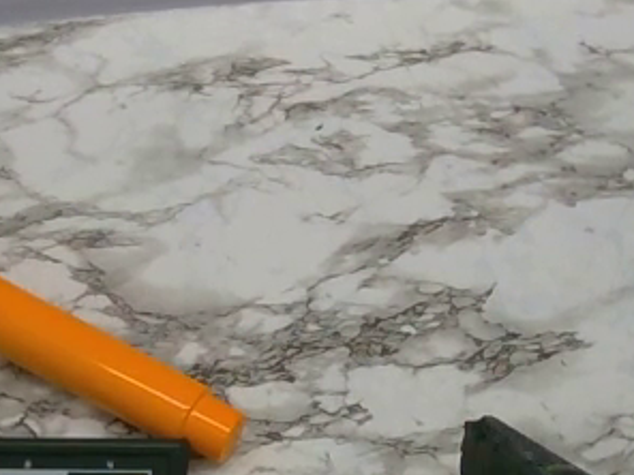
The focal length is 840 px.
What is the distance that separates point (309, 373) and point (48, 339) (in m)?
0.13

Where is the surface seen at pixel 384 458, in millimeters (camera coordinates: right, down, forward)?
(31, 102, 380)

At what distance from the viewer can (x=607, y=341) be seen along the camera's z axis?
0.43m

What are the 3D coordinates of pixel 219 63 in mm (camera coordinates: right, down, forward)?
(-67, -117, 580)

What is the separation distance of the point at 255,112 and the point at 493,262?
0.598 ft

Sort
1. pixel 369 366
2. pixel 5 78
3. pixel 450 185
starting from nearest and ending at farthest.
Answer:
pixel 369 366
pixel 450 185
pixel 5 78

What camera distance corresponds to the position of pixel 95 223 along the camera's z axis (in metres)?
0.47

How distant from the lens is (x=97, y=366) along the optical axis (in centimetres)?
37.3

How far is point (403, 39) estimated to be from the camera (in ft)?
2.00

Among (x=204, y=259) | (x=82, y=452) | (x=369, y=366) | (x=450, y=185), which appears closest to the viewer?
(x=82, y=452)

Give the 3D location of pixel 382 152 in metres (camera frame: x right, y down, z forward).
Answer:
(0.039, -0.050, 0.525)

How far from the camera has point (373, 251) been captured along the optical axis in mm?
469

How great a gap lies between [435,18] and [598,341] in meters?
0.29

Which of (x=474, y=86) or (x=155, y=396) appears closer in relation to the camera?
(x=155, y=396)

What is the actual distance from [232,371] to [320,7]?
1.063ft

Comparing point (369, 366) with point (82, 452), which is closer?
point (82, 452)

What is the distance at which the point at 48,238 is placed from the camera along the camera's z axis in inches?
18.28

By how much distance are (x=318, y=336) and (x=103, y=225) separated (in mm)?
142

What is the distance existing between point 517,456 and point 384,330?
312 mm

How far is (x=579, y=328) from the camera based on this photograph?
43.9 centimetres

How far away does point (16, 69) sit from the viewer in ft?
1.86

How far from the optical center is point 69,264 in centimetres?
45.1

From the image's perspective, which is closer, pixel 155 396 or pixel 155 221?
pixel 155 396
